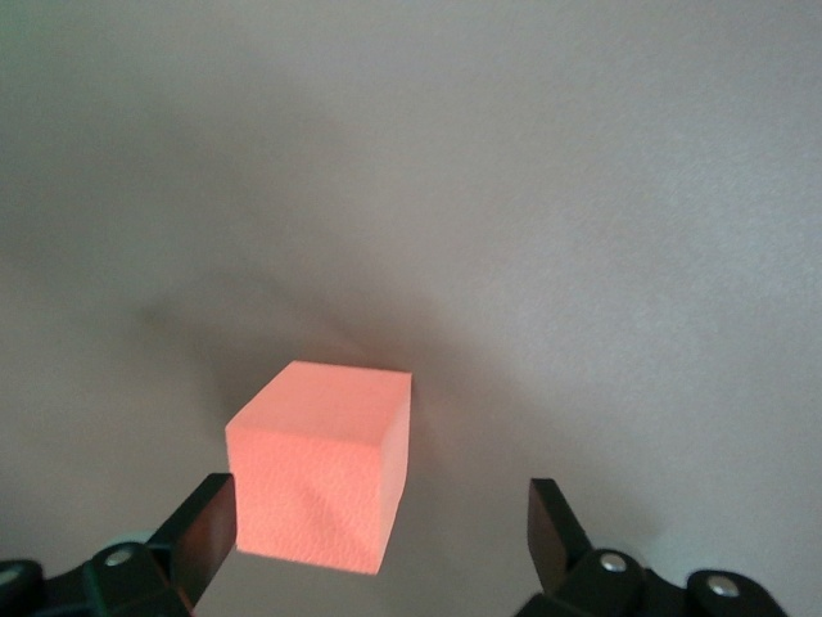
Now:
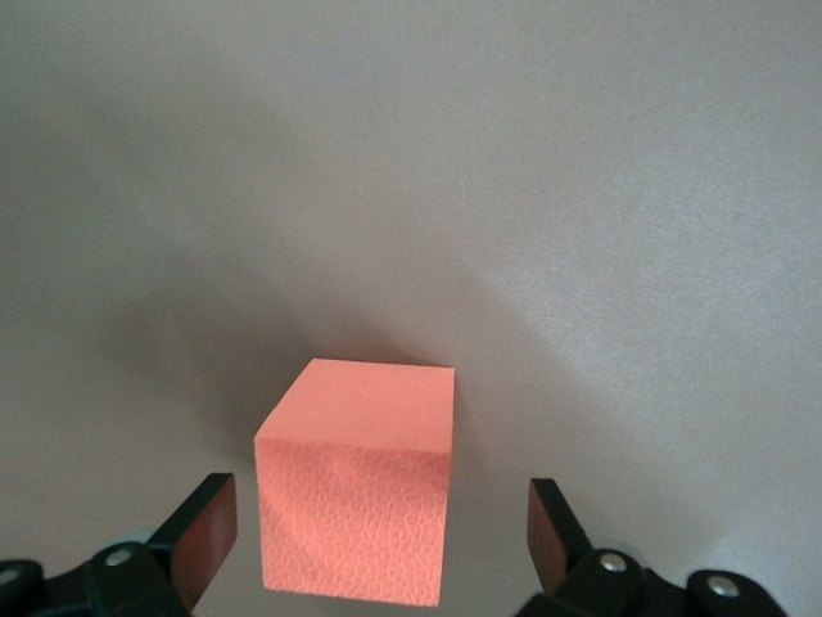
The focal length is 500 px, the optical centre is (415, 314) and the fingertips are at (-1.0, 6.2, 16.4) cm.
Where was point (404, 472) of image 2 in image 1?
[344, 459]
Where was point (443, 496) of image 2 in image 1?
[379, 482]
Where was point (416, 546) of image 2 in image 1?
[357, 522]
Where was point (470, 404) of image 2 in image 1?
[426, 405]
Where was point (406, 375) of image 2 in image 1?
[366, 379]
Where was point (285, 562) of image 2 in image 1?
[253, 529]
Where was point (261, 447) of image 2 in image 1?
[231, 435]
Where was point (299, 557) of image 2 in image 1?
[264, 525]
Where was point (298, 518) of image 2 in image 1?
[262, 494]
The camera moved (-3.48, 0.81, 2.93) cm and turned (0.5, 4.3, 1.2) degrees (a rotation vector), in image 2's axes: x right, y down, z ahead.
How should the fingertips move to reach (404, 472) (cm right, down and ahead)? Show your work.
Same point in image 1: (344, 459)
Lens distortion: small
With the camera's turn undone = (344, 459) rotated by (-0.5, -4.3, -1.2) degrees = (308, 468)
Disparity in x = 308 - 404 = -96 px
Pixels from centre = 308 - 415 = -107 px
Depth = (focal length · move right - pixels from centre · move ahead) / disparity = (500 · (-3.48) - (-107) · 2.93) / (-96) = (-1740 - (-313.51)) / (-96) = -1426.49 / (-96) = 14.9 cm
Right of the camera = (x - centre x) · depth / focal length = (404 - 415) · 14.9 / 500 = -0.3 cm
Down from the camera = (y - centre y) · depth / focal length = (472 - 314) · 14.9 / 500 = 4.7 cm
Offset = (right, down, depth) - fingertips = (-0.3, 4.7, 14.9) - (-1.0, 6.2, 16.4) = (0.7, -1.5, -1.5) cm
Between the fingers? maybe
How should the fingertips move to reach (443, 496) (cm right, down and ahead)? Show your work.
Same point in image 1: (379, 482)
Lens distortion: small
With the camera's turn undone = (379, 482) rotated by (-0.5, -4.3, -1.2) degrees = (344, 489)
Disparity in x = 344 - 443 = -99 px
Pixels from centre = 344 - 415 = -71 px
Depth = (focal length · move right - pixels from centre · move ahead) / disparity = (500 · (-3.48) - (-71) · 2.93) / (-99) = (-1740 - (-208.03)) / (-99) = -1531.97 / (-99) = 15.5 cm
Right of the camera = (x - centre x) · depth / focal length = (443 - 415) · 15.5 / 500 = 0.9 cm
Down from the camera = (y - centre y) · depth / focal length = (496 - 314) · 15.5 / 500 = 5.6 cm
Offset = (right, down, depth) - fingertips = (0.9, 5.6, 15.5) - (-1.0, 6.2, 16.4) = (1.9, -0.6, -0.9) cm
Between the fingers? yes
